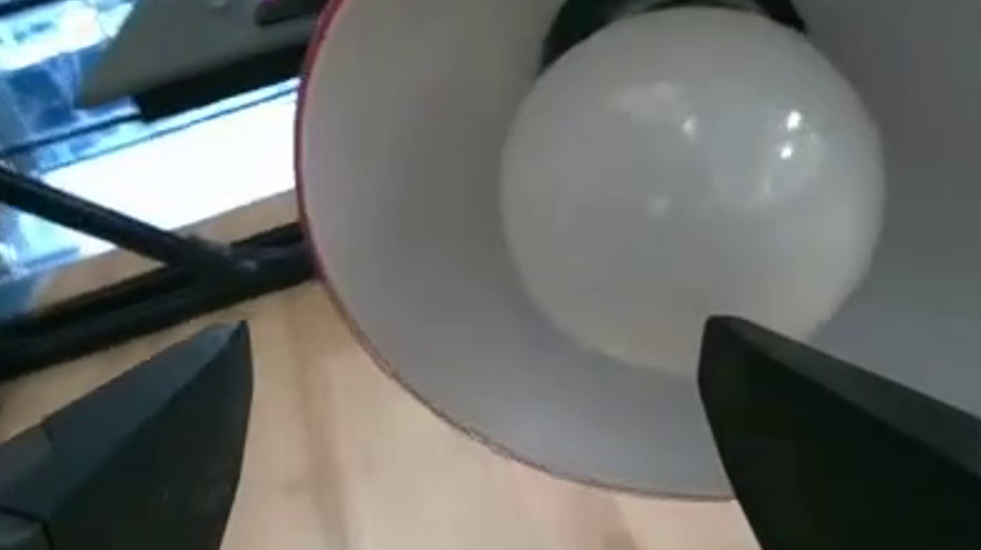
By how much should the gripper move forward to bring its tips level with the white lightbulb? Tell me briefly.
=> I'd say 0.8 inches.
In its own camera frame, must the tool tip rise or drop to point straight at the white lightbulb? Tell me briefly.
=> Move up in the image.
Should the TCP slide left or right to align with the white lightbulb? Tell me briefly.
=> Right, that's it.
